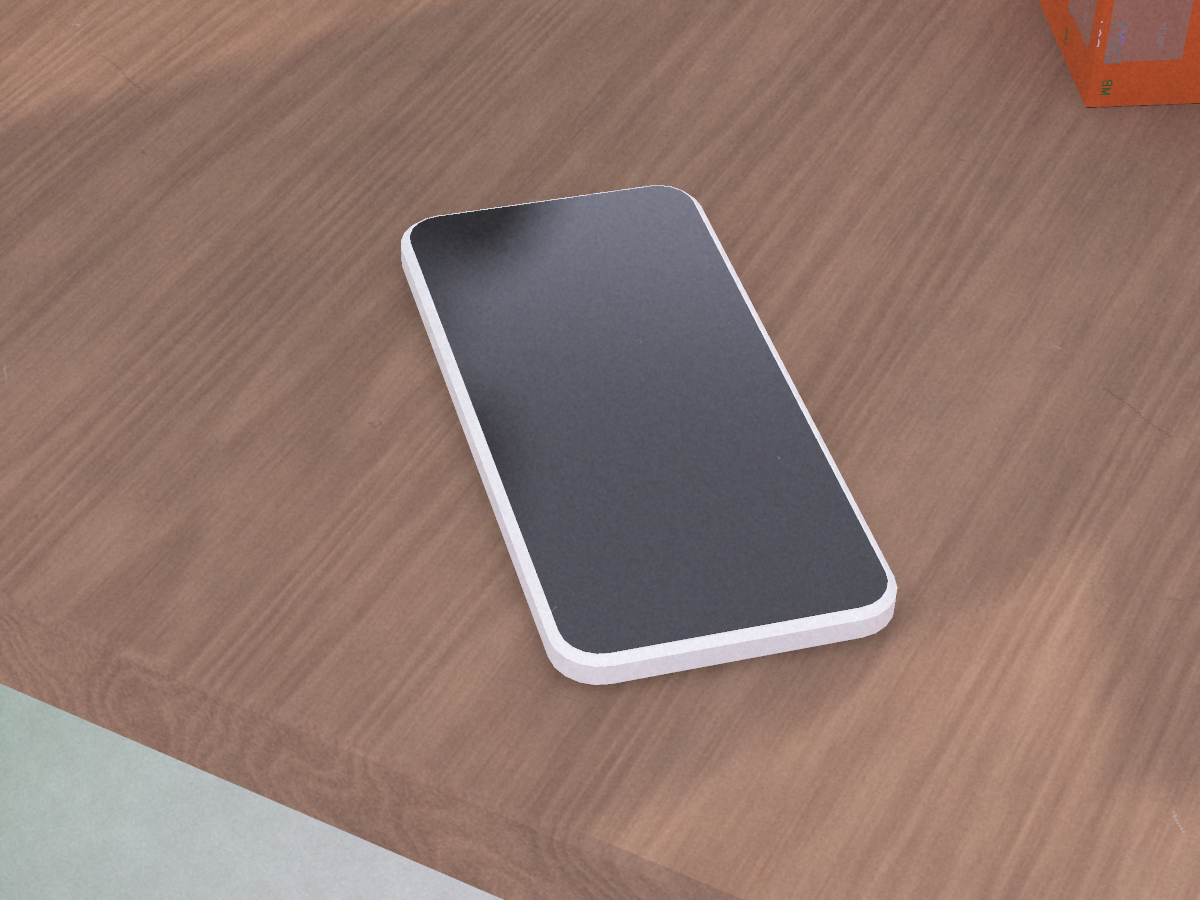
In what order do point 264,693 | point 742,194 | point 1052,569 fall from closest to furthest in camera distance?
1. point 264,693
2. point 1052,569
3. point 742,194

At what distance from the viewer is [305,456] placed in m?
0.566

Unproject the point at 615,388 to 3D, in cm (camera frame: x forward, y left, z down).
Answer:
(57.3, -0.3, -1.3)

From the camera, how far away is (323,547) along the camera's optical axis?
0.545 m

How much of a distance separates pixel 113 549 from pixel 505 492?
8.0 centimetres

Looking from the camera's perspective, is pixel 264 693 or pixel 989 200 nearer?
pixel 264 693

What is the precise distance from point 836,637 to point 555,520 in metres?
0.061

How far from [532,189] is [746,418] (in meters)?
0.103

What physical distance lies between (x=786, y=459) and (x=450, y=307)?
0.086 meters

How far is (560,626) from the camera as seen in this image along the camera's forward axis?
0.519 metres

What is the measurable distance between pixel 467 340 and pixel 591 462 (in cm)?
4.7

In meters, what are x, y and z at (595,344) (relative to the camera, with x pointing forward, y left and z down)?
(0.584, 0.001, -0.023)

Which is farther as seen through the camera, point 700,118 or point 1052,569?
point 700,118

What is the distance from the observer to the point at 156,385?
0.581 metres

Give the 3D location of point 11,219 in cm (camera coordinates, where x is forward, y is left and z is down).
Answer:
(62.4, 13.7, -5.4)

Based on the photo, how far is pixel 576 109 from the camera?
0.666 m

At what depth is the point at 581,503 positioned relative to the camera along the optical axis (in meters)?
0.545

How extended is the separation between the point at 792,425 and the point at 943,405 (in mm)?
40

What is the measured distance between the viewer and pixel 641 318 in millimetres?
591

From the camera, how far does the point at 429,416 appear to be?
577mm

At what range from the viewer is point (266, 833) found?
64.73 inches

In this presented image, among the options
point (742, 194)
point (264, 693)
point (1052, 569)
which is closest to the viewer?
point (264, 693)
